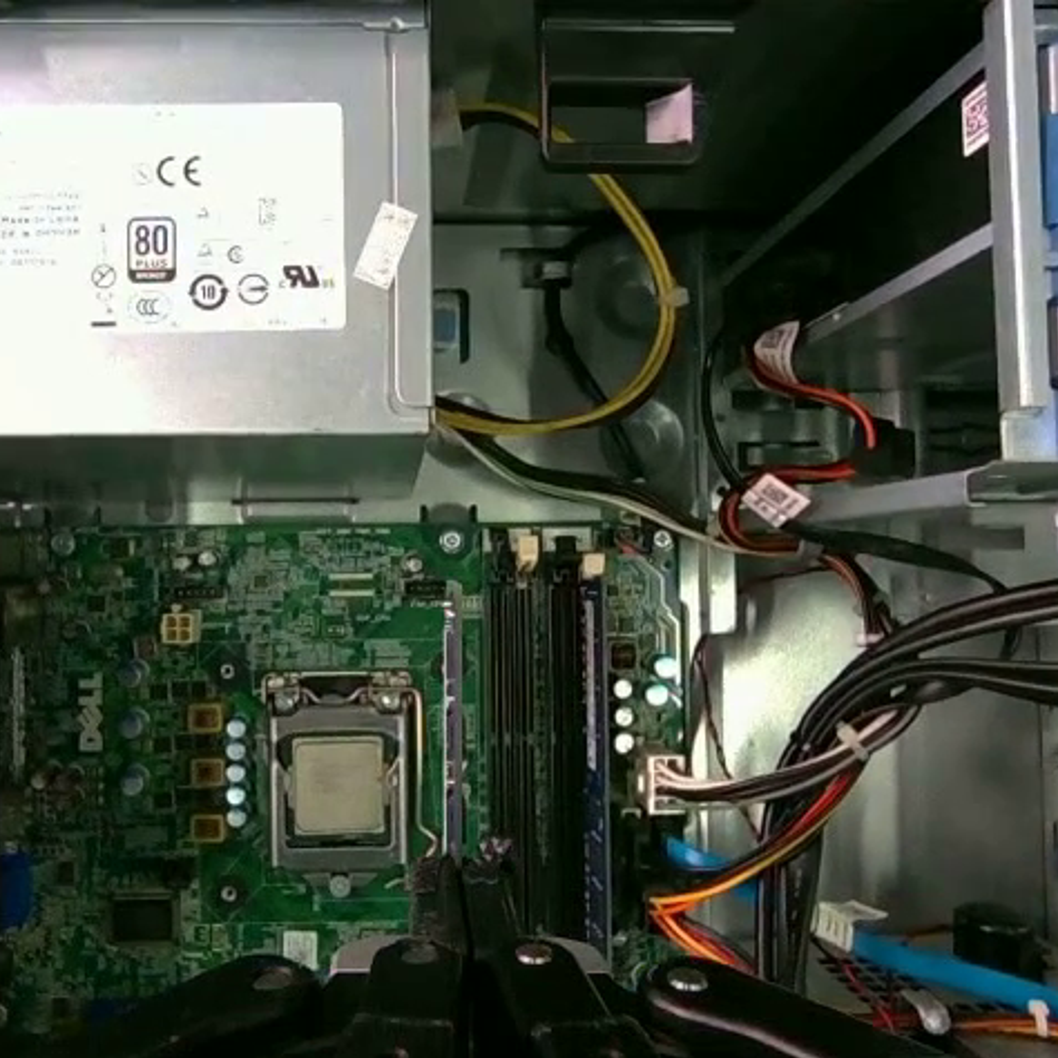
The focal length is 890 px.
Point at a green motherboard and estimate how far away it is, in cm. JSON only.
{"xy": [262, 715], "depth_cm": 30.1}
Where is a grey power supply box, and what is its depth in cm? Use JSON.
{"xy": [108, 255], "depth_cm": 16.2}
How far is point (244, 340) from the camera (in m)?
0.162
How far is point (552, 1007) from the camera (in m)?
0.093
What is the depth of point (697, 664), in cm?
31.5
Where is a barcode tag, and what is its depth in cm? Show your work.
Pixel: (391, 233)
Edges: (371, 284), (399, 207)
Span in the image = sqrt((399 - 371)**2 + (284 - 207)**2) = 82 px
Actual span ~ 1.5 cm
Distance from the camera = focal length * actual span / span in the image = 890 * 1.5 / 82 = 16.3 cm
